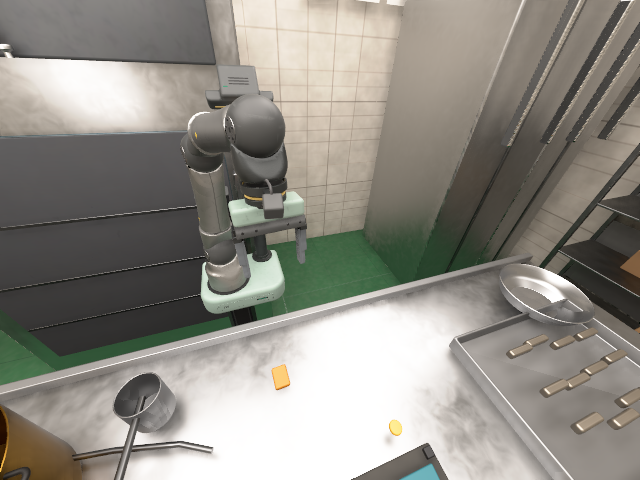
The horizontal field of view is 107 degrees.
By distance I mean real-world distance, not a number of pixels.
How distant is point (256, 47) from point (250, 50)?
1.87 inches

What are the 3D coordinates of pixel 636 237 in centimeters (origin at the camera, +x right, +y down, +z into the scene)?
(229.3, -1.8, 171.9)

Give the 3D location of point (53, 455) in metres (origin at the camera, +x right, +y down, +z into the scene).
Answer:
(-0.603, 0.487, 0.536)

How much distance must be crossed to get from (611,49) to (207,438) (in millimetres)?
2659

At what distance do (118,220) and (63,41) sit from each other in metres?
0.656

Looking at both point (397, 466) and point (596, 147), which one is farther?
point (596, 147)

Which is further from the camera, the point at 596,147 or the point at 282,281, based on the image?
the point at 596,147

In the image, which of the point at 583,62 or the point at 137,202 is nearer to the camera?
the point at 137,202

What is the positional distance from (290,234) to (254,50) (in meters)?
1.664

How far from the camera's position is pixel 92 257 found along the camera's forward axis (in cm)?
116.5

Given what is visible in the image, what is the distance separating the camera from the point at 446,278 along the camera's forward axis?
3.799ft

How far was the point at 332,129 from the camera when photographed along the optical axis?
218.7 centimetres

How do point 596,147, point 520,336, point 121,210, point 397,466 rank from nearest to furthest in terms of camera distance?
point 397,466 < point 520,336 < point 121,210 < point 596,147

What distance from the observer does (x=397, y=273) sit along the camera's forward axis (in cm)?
233.5

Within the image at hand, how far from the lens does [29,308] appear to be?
3.982 feet

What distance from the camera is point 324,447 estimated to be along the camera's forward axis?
2.177 ft

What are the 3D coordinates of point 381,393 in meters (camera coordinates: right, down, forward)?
(0.202, 0.503, 0.778)

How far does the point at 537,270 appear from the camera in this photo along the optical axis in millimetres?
1172

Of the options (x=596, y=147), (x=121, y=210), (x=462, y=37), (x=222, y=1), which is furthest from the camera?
(x=596, y=147)

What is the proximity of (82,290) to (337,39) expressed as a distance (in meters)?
2.328

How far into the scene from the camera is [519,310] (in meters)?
1.031

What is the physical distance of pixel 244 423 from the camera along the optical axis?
0.699 m

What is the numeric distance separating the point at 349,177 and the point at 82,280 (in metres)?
2.211
